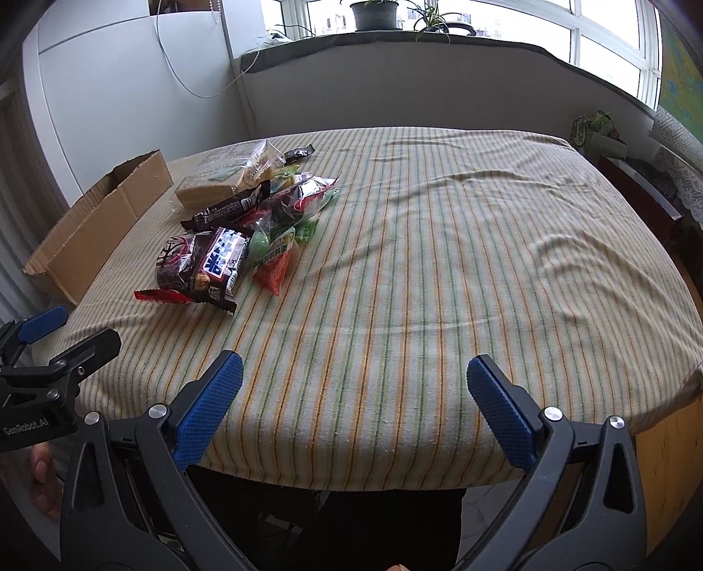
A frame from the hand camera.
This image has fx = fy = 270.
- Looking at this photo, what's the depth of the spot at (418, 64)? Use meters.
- 0.552m
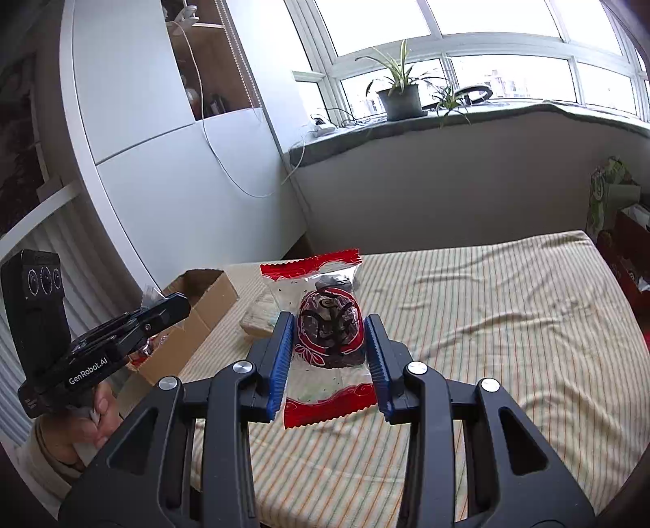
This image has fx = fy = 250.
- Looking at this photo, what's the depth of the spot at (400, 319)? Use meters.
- 0.299m
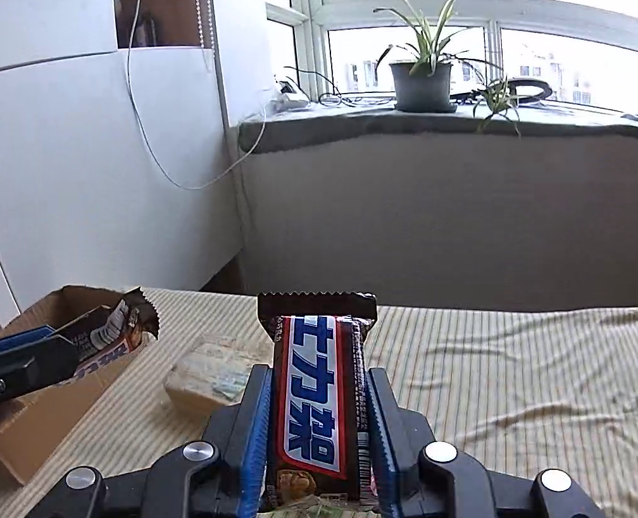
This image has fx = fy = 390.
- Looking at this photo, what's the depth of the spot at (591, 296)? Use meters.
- 0.755m
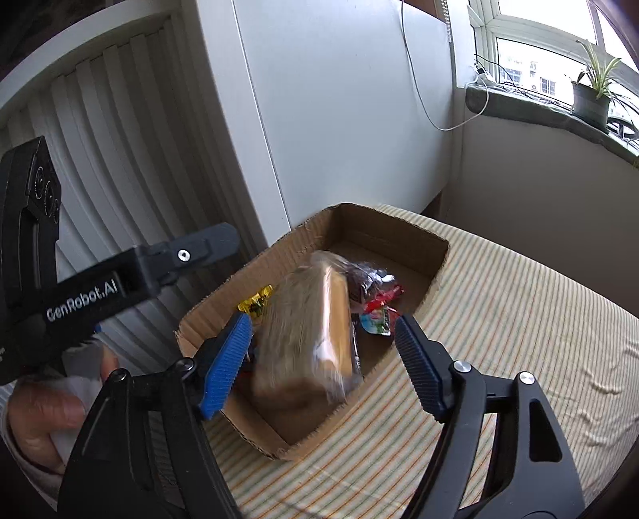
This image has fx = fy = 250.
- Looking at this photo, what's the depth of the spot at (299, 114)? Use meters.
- 0.238m
